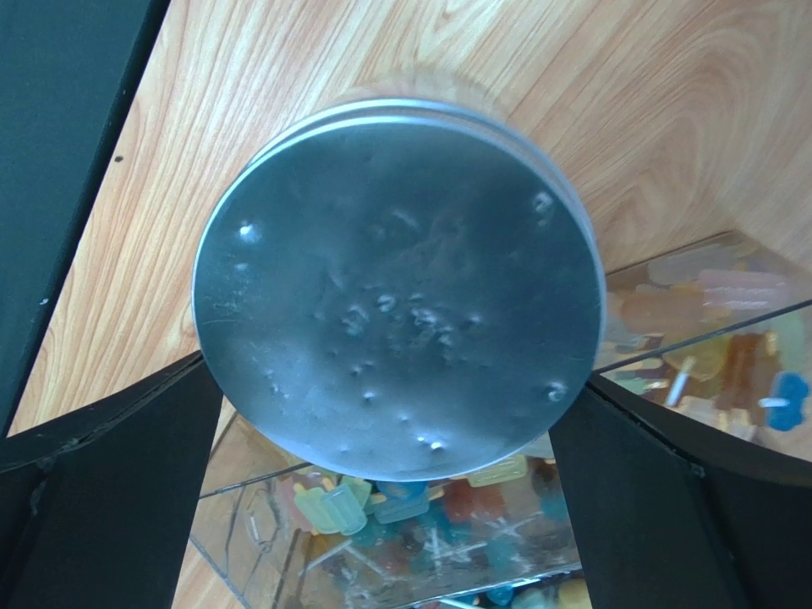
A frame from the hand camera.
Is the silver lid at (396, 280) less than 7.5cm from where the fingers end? Yes
